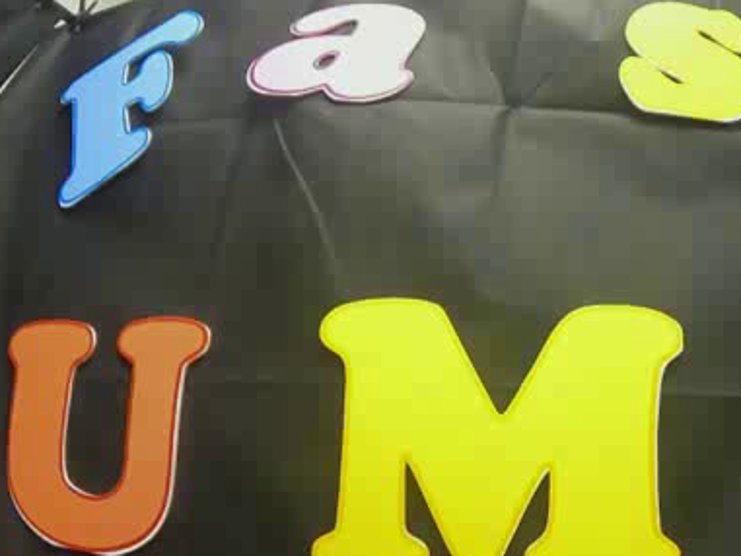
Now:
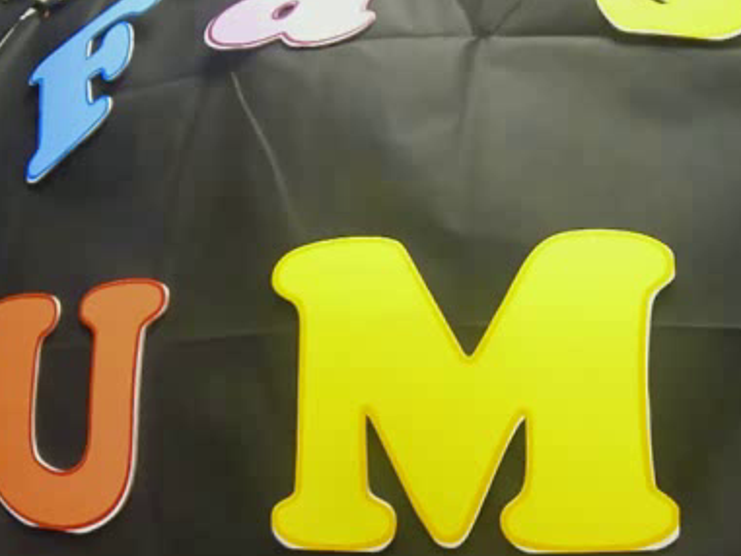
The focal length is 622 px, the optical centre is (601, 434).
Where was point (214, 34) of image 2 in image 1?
[257, 77]
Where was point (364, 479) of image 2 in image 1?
[401, 519]
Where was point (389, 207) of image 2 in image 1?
[428, 270]
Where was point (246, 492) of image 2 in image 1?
[279, 525]
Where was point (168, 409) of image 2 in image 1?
[208, 444]
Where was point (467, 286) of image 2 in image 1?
[499, 349]
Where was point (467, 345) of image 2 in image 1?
[499, 404]
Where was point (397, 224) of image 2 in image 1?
[436, 287]
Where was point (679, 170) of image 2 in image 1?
[687, 247]
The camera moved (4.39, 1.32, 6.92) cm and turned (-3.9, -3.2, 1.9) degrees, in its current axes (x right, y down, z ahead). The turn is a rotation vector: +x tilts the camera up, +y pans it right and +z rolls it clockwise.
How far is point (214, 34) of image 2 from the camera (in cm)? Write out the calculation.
Same point in image 1: (257, 77)
Lens distortion: too large to triangulate
Depth by eye ≈ 47.5 cm
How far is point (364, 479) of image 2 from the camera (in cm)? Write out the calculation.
Same point in image 1: (401, 519)
Lens distortion: too large to triangulate
Depth by eye ≈ 48.4 cm
